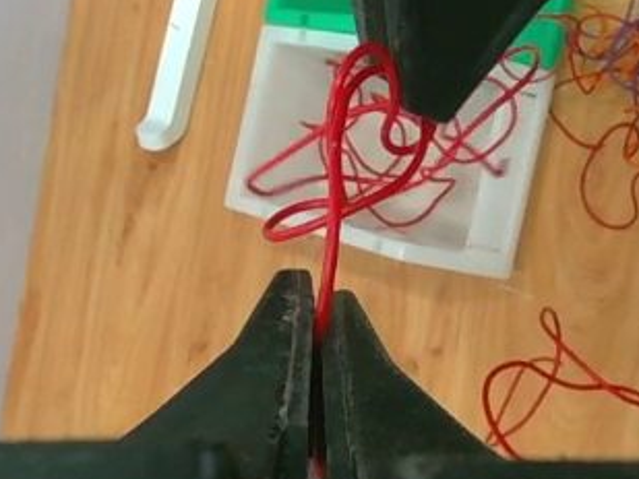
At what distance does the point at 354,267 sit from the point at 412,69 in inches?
18.15

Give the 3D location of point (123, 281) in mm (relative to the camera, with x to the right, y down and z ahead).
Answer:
(-164, 35, 752)

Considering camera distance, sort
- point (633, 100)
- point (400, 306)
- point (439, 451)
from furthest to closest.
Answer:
point (400, 306), point (633, 100), point (439, 451)

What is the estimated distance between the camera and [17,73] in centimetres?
79.7

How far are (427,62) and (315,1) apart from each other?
44.7 cm

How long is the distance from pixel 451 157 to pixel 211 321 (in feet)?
0.87

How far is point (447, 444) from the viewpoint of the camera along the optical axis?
0.278 feet

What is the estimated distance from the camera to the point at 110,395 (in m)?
0.75

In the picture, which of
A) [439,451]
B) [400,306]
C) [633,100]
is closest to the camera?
[439,451]

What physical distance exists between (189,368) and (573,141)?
1.138 ft

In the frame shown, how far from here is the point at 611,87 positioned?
1.649 feet

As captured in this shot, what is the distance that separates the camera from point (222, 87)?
693 mm

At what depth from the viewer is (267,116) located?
0.57 metres

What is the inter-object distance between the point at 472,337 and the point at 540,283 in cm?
5.6

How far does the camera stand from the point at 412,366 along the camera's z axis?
1.884ft

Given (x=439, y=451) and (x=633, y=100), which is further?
(x=633, y=100)

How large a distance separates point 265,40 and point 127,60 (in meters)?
0.24

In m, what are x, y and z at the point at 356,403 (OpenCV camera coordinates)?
(0.004, 0.017, 0.093)

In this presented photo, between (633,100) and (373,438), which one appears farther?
(633,100)

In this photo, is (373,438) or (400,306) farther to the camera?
(400,306)

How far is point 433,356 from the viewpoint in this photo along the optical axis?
1.858ft

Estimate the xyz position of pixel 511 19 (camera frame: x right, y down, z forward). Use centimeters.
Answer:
(3.2, -3.7, 14.9)

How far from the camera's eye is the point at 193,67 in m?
0.70
